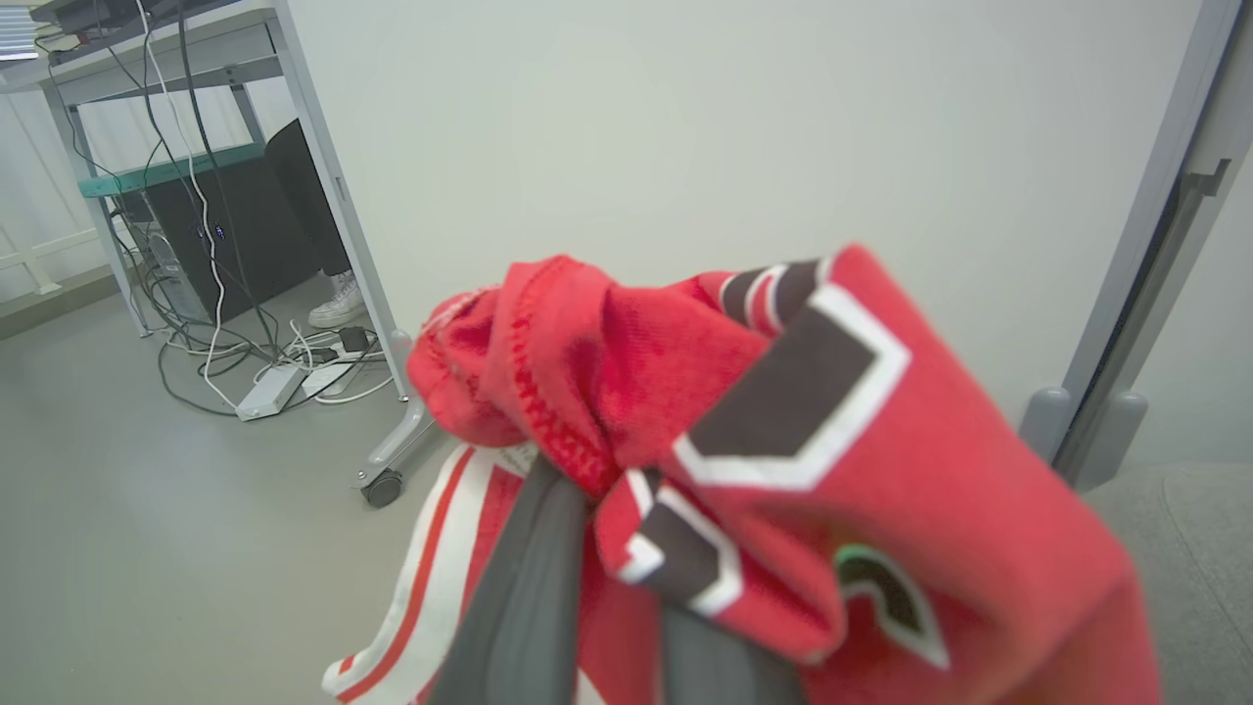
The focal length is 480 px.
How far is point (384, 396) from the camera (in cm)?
109.2
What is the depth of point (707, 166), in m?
0.53
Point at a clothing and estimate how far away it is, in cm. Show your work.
Pixel: (289, 158)
Edge pixels: (279, 131), (331, 274)
Size in the image = √((331 − 279)² + (274 − 131)²) = 152 px
Actual size ≈ 38.2 cm
Distance from the camera = focal length × actual size ÷ size in the image = 480 × 38.2 ÷ 152 = 120.6 cm
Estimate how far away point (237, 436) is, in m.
1.00
